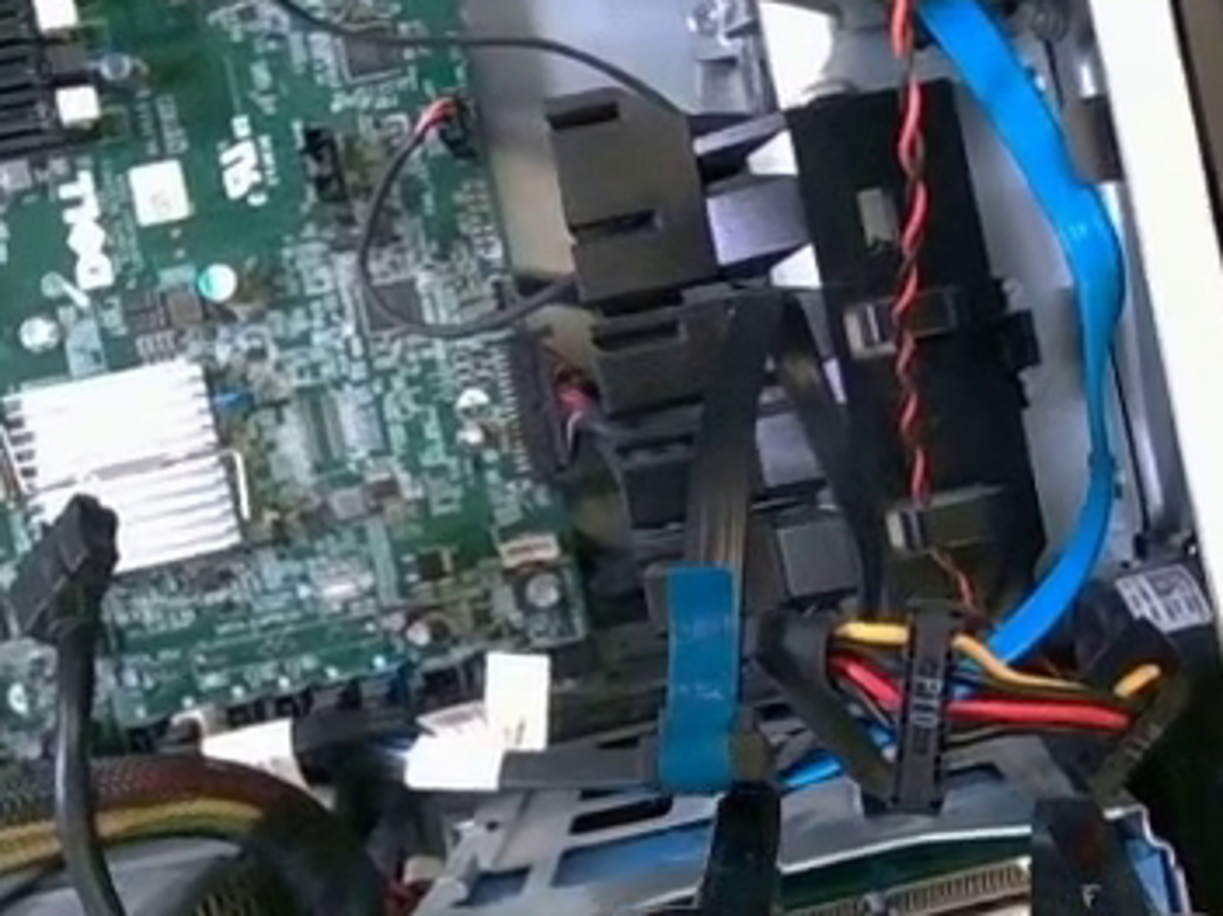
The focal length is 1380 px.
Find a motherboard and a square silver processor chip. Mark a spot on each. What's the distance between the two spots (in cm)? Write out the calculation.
Motherboard: pixel (29, 172), depth ~ 31.4 cm
Square silver processor chip: pixel (130, 440), depth ~ 30.7 cm
Gap in the image plane ~ 6.8 cm
Depth gap = 31.4 - 30.7 = 0.7 cm
Straight-line distance = sqrt(gap in the image plane**2 + depth gap**2) = sqrt(6.8**2 + 0.7**2) = 6.8 cm
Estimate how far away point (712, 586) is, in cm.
16.3
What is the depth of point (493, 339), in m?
0.32
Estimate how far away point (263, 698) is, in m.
0.32
